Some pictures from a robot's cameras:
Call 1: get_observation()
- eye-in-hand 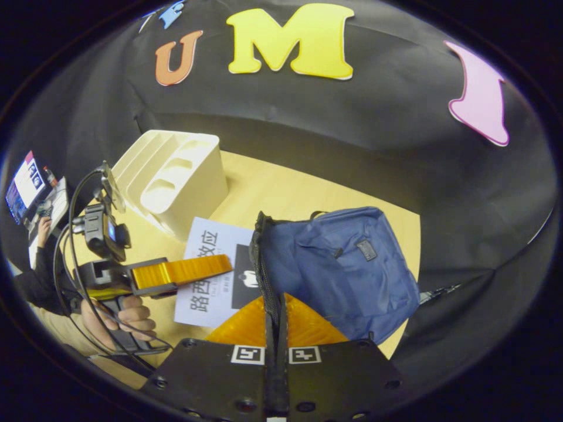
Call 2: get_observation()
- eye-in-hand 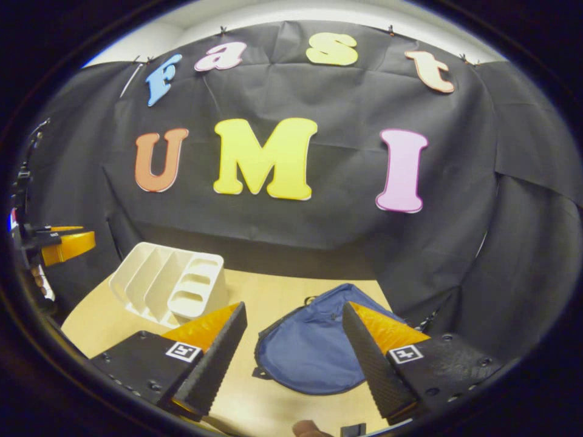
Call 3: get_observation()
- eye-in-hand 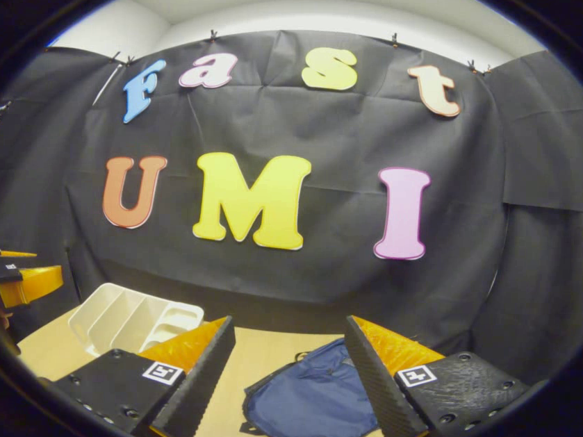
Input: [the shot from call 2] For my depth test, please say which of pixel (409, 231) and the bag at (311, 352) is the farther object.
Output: Pixel (409, 231).
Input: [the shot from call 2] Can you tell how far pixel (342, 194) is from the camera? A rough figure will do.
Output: 585 mm.
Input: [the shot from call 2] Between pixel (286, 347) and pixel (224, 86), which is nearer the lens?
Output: Pixel (286, 347).
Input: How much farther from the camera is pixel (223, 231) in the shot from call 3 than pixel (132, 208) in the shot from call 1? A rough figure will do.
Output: 183 mm.
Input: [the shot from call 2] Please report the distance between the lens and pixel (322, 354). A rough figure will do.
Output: 344 mm.
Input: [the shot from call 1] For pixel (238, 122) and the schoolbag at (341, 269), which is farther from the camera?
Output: Pixel (238, 122).
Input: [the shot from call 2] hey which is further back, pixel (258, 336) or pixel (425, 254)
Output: Pixel (425, 254).
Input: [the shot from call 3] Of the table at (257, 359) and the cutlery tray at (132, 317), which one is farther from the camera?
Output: The table.
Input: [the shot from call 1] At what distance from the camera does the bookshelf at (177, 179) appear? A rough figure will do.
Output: 363 mm.
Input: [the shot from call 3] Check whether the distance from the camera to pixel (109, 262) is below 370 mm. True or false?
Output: False.
